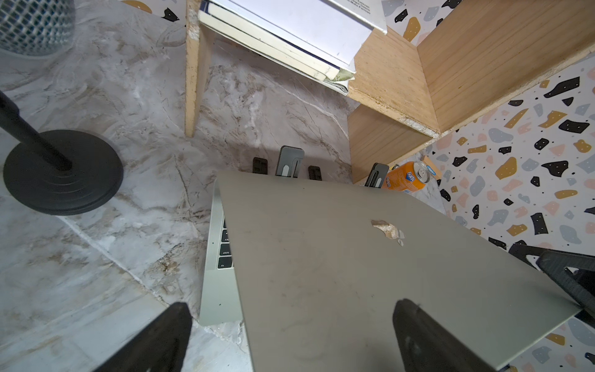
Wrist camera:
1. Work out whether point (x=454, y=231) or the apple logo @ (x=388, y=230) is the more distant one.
point (x=454, y=231)
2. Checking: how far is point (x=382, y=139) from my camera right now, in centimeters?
44.8 centimeters
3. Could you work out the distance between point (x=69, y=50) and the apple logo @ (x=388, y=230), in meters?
0.531 meters
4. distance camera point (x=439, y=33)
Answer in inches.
14.7 inches
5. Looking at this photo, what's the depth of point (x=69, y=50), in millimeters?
332 millimeters
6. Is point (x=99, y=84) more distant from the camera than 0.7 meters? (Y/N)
N
